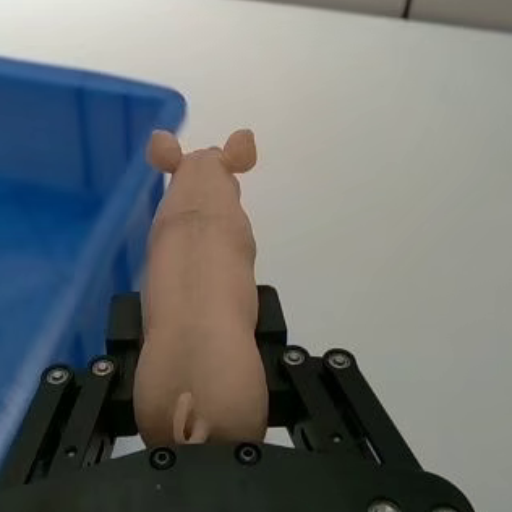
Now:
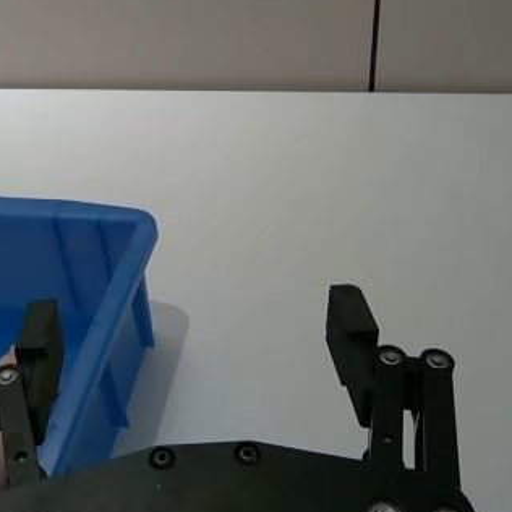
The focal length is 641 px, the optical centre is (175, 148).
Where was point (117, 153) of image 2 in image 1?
[137, 45]
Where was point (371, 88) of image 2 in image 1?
[406, 14]
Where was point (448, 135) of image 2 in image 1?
[480, 70]
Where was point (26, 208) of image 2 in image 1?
[49, 74]
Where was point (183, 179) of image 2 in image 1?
[205, 78]
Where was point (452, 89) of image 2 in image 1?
[488, 28]
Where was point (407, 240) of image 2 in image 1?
[430, 165]
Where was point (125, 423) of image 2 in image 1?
hidden
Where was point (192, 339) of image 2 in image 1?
hidden
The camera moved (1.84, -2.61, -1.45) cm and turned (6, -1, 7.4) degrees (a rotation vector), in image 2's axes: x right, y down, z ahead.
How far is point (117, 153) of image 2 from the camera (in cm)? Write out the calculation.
In image 1: (137, 45)
Lens distortion: small
With the camera's turn undone = (137, 45) rotated by (-6, 1, -7.4) degrees = (140, 118)
Parallax in y = 118 - 153 = -35 px
Pixels from centre = 118 - 148 = -30 px
Depth = (focal length × move down - pixels from centre × move ahead) / parallax = (641 × (-2.61) - (-30) × (-1.45)) / (-35) = (-1673.01 - 43.5) / (-35) = -1716.51 / (-35) = 49.0 cm
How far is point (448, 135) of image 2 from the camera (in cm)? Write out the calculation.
In image 1: (480, 70)
Lens distortion: small
With the camera's turn undone = (480, 70) rotated by (-6, 1, -7.4) degrees = (482, 98)
Parallax in y = 98 - 135 = -37 px
Pixels from centre = 98 - 148 = -50 px
Depth = (focal length × move down - pixels from centre × move ahead) / parallax = (641 × (-2.61) - (-50) × (-1.45)) / (-37) = (-1673.01 - 72.5) / (-37) = -1745.51 / (-37) = 47.2 cm
